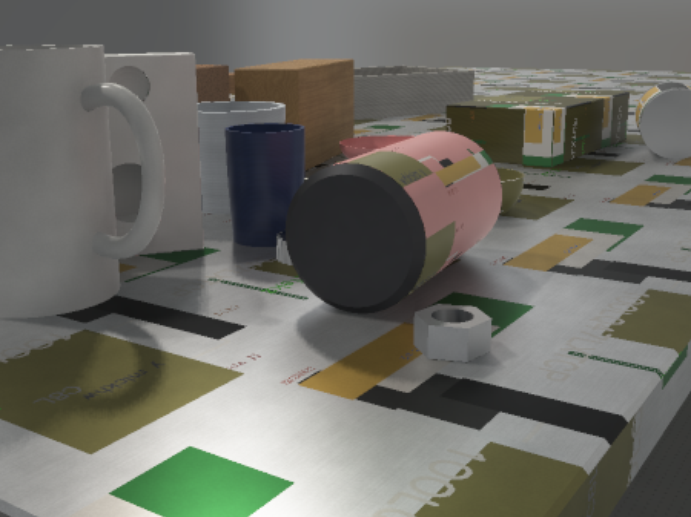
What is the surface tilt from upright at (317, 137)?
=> 0 deg
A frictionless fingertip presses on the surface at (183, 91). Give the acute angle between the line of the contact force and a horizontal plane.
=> 0 deg
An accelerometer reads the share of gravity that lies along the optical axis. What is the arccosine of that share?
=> 74 deg
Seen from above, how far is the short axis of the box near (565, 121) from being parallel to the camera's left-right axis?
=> 35 deg
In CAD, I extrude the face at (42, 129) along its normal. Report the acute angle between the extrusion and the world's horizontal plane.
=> 0 deg
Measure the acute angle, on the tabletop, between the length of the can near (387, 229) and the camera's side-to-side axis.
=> 65 deg
